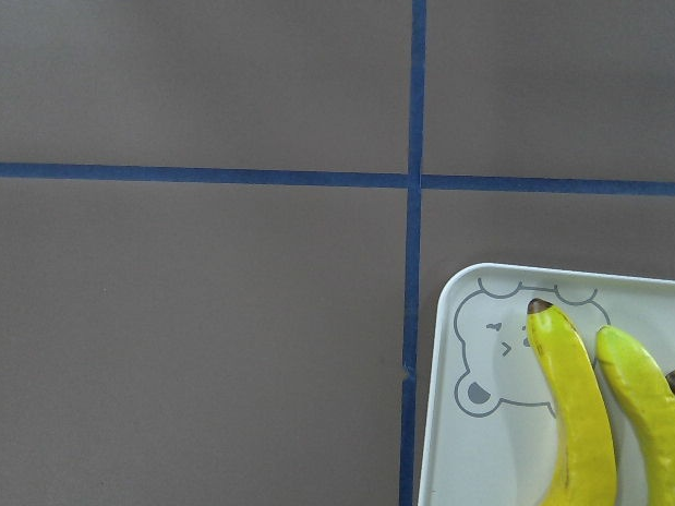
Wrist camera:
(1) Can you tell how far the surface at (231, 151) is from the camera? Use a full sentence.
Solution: From where the picture was taken, the surface at (231, 151) is about 0.355 m away.
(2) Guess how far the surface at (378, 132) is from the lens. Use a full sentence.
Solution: The photo places the surface at (378, 132) at a depth of 0.356 m.
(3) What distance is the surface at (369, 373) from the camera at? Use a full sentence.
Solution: The photo places the surface at (369, 373) at a depth of 0.361 m.
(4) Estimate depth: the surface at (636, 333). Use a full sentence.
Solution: In camera coordinates, the surface at (636, 333) has a depth of 0.363 m.
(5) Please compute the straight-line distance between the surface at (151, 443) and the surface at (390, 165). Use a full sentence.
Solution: The distance from the surface at (151, 443) to the surface at (390, 165) is 0.259 m.
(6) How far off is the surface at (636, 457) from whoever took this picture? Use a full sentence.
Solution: The surface at (636, 457) sits 0.359 m from the camera.
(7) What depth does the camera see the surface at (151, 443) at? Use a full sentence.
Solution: The surface at (151, 443) sits 0.359 m from the camera.
